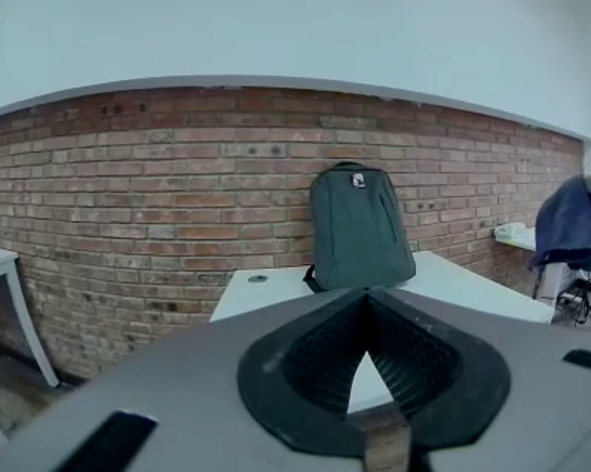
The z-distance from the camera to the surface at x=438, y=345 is 6.2 centimetres.
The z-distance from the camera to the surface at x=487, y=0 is 42.9 centimetres.
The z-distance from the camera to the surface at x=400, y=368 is 8.6 centimetres.
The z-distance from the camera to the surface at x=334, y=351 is 9.2 centimetres.
